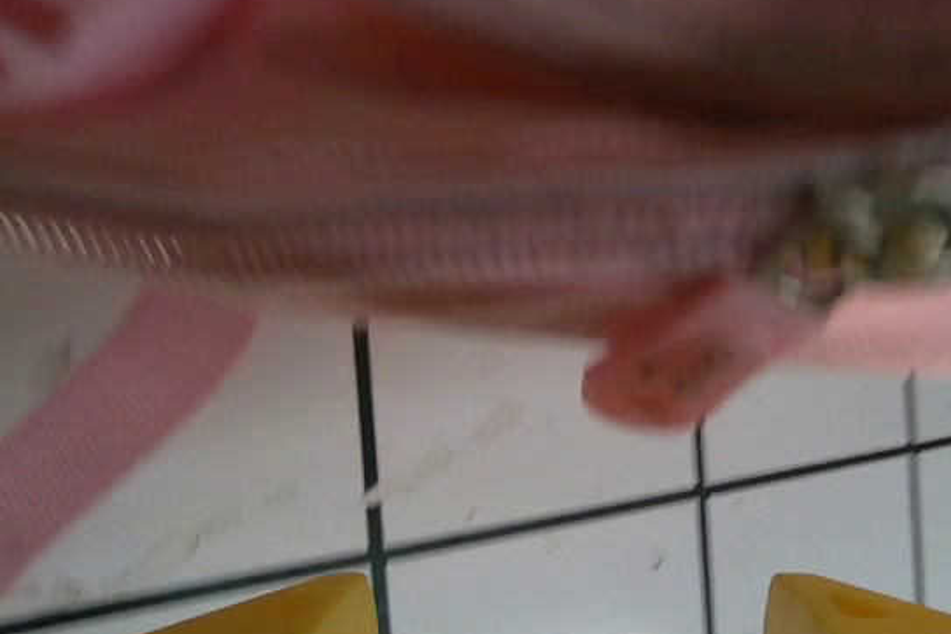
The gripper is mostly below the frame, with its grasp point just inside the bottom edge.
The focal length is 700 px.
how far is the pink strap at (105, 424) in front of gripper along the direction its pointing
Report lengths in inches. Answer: 2.0 in
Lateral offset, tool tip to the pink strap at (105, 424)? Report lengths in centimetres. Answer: 9.4 cm to the left
